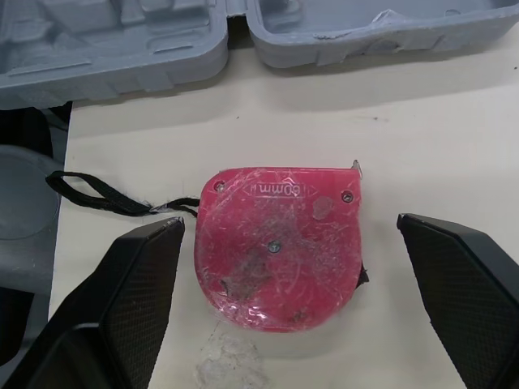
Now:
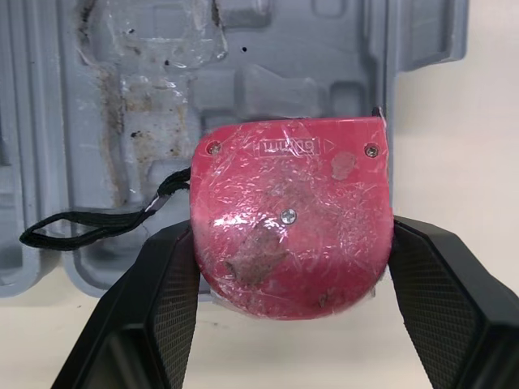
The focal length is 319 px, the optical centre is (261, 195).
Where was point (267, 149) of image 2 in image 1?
moved
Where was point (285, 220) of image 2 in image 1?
moved
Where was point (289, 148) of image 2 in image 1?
moved
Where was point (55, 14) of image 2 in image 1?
out of view
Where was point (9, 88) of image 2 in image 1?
out of view
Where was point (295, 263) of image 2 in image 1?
moved
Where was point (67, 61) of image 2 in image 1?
out of view
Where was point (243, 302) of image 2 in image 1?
moved
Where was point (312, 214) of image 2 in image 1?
moved
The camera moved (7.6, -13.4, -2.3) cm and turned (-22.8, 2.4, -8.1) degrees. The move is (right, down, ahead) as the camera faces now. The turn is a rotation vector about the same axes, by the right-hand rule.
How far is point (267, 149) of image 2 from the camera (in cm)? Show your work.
Match in image 1: it moved, so can't triangulate
Depth by eye ≈ 9.1 cm
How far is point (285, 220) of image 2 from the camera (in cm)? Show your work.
Match in image 1: it moved, so can't triangulate
Depth by eye ≈ 8.7 cm
